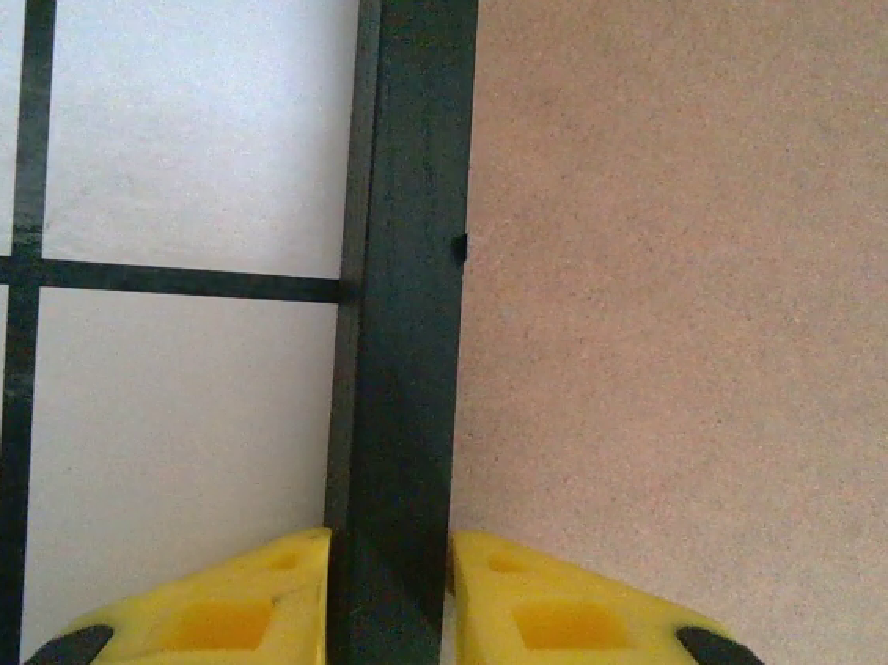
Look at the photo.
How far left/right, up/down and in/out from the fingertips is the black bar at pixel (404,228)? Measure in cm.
0.2 centimetres to the right, 4.6 centimetres up, 1.9 centimetres forward
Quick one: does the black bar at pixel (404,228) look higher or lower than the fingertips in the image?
higher
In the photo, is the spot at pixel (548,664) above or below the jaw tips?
below
